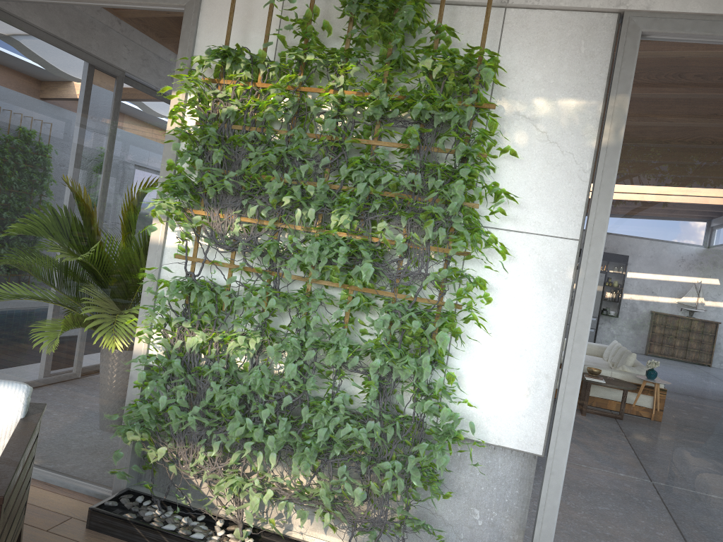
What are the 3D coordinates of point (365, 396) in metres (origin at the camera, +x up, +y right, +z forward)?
(-0.58, 0.02, 2.90)

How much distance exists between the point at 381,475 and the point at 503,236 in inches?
46.2

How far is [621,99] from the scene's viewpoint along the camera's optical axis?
2.60m

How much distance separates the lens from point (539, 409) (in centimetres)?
270

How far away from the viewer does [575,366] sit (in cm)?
264

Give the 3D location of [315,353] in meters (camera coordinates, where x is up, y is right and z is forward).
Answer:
(-0.37, -0.21, 2.80)

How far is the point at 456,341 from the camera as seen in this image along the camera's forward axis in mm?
2660

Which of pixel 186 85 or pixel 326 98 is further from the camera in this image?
pixel 186 85

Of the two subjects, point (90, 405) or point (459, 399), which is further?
point (90, 405)

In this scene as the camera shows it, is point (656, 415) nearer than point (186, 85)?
Yes

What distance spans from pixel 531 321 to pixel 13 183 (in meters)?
2.86

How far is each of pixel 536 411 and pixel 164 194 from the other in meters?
1.98

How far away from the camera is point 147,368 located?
3231 mm

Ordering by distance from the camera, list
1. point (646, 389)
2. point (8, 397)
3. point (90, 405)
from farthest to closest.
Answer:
point (90, 405), point (646, 389), point (8, 397)

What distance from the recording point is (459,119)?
2.66m

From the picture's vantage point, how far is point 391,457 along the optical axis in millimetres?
2721

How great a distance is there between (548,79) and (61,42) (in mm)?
2568

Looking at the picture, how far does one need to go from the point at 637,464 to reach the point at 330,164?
183cm

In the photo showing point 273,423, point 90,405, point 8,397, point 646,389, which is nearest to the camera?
point 8,397

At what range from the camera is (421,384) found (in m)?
2.65

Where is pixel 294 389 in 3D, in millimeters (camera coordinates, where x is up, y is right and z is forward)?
(-512, -292, 2710)

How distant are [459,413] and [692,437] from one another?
95 centimetres

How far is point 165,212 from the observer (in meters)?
2.96
